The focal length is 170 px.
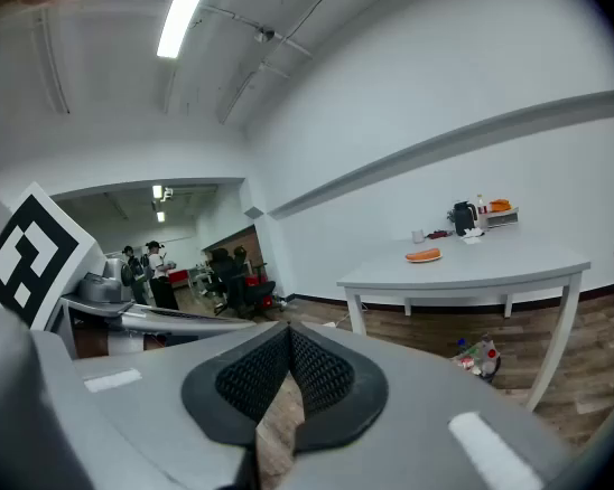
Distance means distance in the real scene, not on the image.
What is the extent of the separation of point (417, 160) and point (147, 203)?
637.9cm

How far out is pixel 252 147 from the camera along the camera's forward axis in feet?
7.827

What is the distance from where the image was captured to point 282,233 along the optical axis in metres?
2.571

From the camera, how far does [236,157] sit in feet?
7.281

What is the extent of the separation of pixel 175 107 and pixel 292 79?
5.336 ft

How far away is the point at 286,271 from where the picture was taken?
2.601 metres

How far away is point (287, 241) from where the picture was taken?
254.5cm

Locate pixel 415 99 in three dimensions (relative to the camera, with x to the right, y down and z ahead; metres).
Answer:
(0.862, -1.094, 0.925)

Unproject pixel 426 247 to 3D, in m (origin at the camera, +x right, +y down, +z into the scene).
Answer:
(0.754, 0.026, 0.967)

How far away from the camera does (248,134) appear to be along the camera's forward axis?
2397mm

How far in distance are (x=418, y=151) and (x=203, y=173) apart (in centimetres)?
239.5

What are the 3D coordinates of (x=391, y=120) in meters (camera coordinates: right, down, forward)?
(0.708, -0.991, 1.103)

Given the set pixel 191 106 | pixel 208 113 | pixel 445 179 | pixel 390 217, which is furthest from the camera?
pixel 208 113

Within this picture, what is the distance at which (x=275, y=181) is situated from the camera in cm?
221.0

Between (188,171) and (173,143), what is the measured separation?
46.8 cm

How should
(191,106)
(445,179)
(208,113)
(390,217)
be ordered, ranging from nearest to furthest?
(445,179)
(390,217)
(191,106)
(208,113)

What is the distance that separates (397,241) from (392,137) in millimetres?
887

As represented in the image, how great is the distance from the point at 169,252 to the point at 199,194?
8.128 ft

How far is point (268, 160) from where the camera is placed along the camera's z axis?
86.94 inches

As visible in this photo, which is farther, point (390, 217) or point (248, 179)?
point (248, 179)

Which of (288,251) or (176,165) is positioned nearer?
(176,165)

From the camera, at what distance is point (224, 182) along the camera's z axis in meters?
2.280

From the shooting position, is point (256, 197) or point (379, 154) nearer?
point (379, 154)
